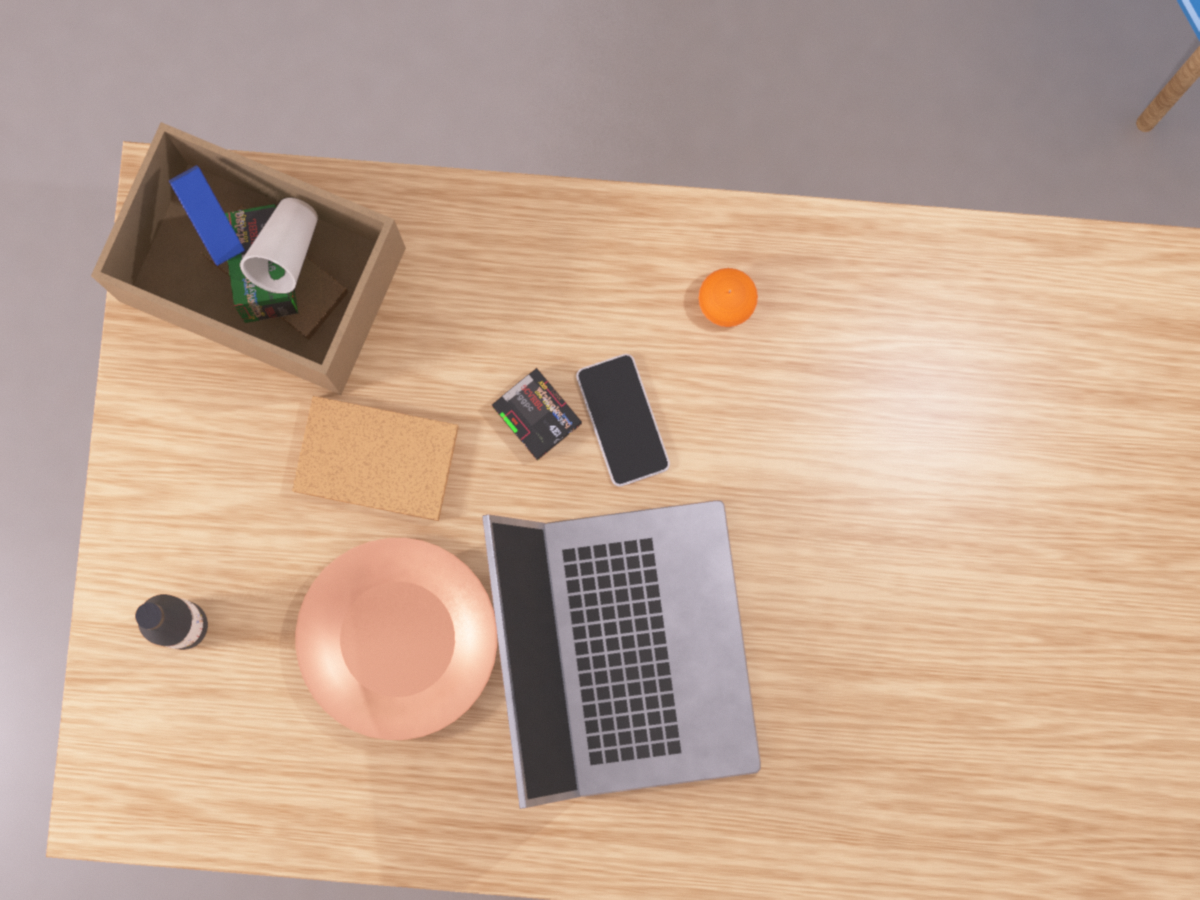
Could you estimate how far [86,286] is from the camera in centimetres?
368.9

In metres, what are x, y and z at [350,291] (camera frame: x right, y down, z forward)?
(-0.309, -0.196, 3.032)

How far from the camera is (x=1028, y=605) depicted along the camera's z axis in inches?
117.63

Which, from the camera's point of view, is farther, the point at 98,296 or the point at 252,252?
the point at 98,296

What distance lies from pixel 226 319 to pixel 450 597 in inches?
17.44

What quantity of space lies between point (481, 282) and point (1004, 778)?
2.888ft

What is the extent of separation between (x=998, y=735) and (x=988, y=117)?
113.6 centimetres

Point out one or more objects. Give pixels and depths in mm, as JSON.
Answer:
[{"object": "block", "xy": [206, 215], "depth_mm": 2889}]

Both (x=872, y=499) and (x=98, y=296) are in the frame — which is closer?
(x=872, y=499)

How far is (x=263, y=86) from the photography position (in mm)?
3725

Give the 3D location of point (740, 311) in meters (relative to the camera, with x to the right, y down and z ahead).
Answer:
(0.170, -0.168, 2.973)

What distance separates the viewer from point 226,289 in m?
3.03

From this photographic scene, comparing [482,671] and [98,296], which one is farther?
[98,296]

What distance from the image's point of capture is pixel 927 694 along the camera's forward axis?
2.98m

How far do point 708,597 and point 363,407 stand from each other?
0.48 metres

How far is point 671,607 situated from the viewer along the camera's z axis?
2.98 m

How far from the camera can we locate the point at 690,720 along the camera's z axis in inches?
116.55

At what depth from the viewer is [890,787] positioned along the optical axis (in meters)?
2.96
